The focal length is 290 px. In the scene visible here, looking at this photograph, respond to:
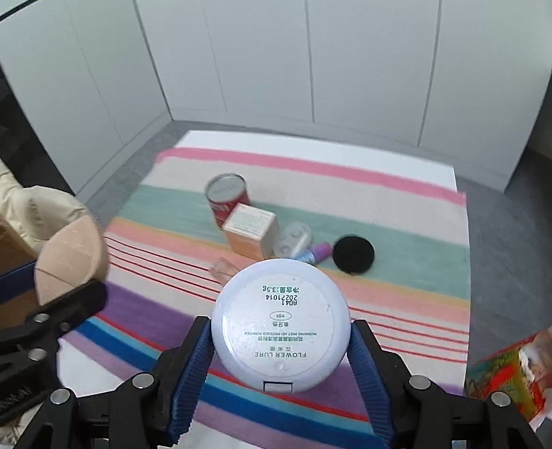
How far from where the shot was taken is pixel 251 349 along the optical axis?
102mm

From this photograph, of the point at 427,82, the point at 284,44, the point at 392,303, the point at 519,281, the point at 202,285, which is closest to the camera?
the point at 392,303

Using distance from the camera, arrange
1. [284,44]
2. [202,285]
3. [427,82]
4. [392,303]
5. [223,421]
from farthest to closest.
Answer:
[284,44] → [427,82] → [202,285] → [392,303] → [223,421]

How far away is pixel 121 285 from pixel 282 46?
3.531 feet

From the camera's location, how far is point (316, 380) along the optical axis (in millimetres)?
100

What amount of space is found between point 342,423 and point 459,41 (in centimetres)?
109.1

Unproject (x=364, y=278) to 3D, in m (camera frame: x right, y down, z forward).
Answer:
(0.107, 0.064, 0.341)

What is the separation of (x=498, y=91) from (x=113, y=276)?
1.22 m

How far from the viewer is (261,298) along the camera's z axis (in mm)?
110

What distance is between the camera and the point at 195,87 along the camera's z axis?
54.69 inches

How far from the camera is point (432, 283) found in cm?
32.4

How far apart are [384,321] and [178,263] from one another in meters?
0.28

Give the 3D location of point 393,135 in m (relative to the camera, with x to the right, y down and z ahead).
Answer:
(0.491, -0.382, 1.126)

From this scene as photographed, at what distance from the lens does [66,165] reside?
3.599 ft

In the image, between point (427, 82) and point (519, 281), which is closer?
point (519, 281)

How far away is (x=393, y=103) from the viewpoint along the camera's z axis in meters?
1.02

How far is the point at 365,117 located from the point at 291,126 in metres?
0.37

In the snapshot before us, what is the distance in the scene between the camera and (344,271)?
347 mm

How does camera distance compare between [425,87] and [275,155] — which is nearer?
[275,155]

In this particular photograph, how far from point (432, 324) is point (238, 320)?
27.9 cm

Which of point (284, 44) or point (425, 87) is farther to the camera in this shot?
point (284, 44)

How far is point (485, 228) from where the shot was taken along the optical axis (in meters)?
0.91

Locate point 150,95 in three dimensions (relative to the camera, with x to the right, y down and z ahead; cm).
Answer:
(-69.6, -73.5, 143.2)
